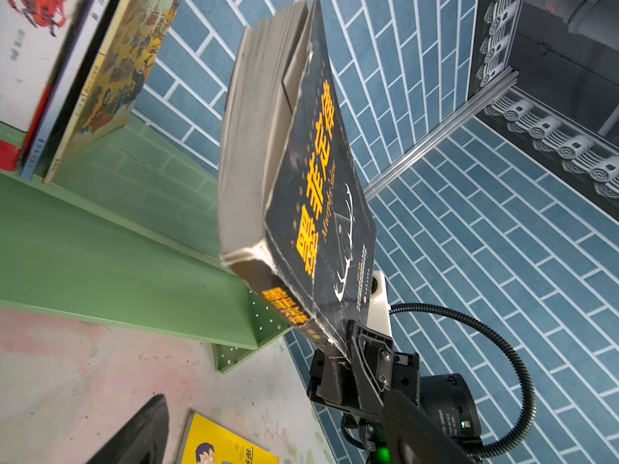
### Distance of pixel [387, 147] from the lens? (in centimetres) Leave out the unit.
84.1

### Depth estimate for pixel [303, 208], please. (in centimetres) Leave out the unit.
12.1

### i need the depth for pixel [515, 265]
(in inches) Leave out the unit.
28.6

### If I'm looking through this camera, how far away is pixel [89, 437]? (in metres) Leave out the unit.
0.292

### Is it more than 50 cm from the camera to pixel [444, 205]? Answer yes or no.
Yes

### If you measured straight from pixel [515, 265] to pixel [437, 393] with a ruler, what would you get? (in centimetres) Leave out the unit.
59.5

